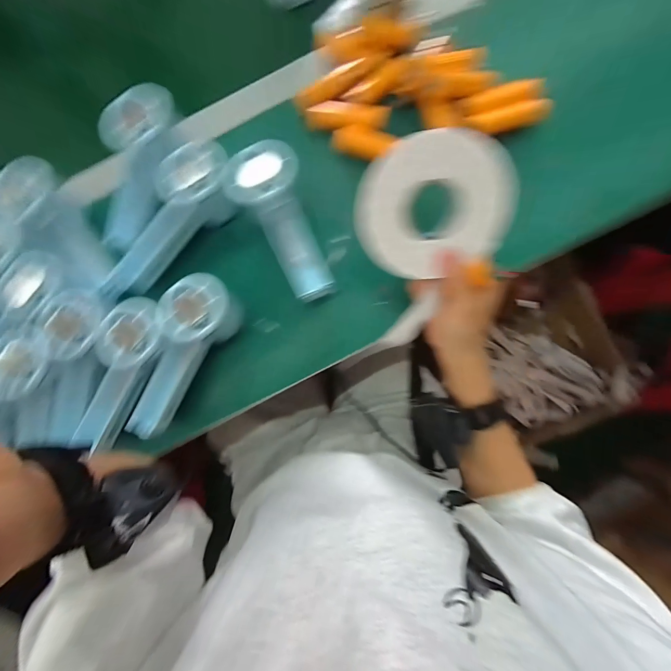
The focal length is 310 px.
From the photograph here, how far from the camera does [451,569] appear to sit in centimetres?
19.8

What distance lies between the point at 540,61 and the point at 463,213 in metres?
0.522

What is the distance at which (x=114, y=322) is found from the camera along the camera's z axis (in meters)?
0.285

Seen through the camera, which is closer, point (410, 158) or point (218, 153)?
point (410, 158)

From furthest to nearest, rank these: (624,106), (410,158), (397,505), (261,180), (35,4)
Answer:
(35,4) > (624,106) > (261,180) > (397,505) > (410,158)

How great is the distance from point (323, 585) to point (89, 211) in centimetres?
43.1

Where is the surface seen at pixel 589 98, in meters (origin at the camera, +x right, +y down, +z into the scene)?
(0.408, -0.381, 0.495)

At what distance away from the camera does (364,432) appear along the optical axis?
0.431m

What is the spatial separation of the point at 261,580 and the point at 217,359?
20.3cm

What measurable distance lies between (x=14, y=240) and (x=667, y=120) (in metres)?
0.822

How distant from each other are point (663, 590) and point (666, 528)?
0.256m

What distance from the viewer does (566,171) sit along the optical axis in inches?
21.54

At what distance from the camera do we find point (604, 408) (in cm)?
66.3

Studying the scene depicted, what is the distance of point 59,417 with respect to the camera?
11.84 inches

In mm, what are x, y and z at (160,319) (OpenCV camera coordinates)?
(-162, -15, 284)

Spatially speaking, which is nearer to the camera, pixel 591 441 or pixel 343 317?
pixel 343 317

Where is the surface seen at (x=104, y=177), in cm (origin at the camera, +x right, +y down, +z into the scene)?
(-26.0, -17.8, 34.6)

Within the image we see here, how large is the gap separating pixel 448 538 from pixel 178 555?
0.664 ft

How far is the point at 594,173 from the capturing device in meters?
0.517

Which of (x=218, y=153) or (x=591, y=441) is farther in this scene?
(x=591, y=441)

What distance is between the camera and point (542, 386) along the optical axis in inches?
29.49

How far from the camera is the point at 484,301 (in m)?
0.258

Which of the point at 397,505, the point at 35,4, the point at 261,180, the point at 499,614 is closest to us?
the point at 499,614
